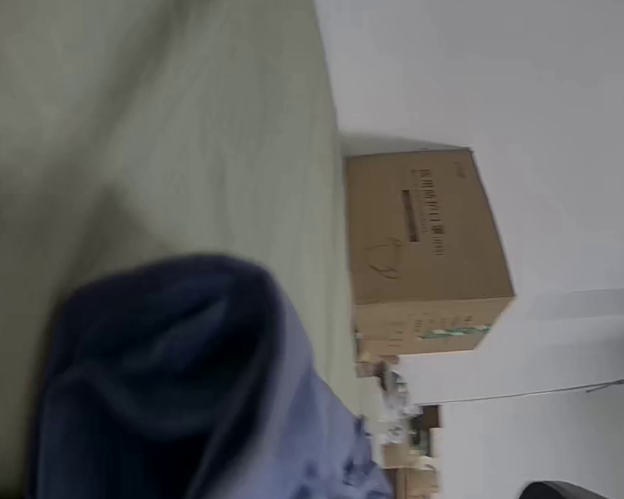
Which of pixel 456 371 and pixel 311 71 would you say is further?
pixel 456 371

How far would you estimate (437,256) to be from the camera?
3.350ft

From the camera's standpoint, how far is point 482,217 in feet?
3.507

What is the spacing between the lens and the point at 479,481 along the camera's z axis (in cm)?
278.1

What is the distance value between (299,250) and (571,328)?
3272mm

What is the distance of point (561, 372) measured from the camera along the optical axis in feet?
9.861

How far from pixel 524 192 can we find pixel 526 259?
63.6 cm

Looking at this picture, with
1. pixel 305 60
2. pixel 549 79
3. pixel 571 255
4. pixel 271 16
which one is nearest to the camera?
pixel 271 16

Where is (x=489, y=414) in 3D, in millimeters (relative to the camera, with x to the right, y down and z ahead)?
(1863, 1661, 3105)

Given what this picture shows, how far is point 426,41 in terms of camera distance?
894 millimetres

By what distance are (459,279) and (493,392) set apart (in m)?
2.810

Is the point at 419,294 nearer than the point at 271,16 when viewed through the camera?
No

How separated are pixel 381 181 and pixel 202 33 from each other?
110.3 centimetres

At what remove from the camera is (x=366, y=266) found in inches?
41.03

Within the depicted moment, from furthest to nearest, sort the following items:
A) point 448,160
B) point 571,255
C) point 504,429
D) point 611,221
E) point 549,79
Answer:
point 504,429 > point 571,255 > point 611,221 > point 448,160 > point 549,79

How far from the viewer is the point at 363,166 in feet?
4.155

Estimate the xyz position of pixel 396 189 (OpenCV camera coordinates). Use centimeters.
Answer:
(28.3, -21.1, 118.7)

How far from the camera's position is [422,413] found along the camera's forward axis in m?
3.052

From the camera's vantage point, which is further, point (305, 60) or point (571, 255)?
point (571, 255)

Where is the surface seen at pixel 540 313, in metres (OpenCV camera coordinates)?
(1.755, 0.427, 2.330)

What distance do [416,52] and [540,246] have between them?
53.42 inches

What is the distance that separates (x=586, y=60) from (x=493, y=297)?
2.770 feet

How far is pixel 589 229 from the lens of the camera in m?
1.530
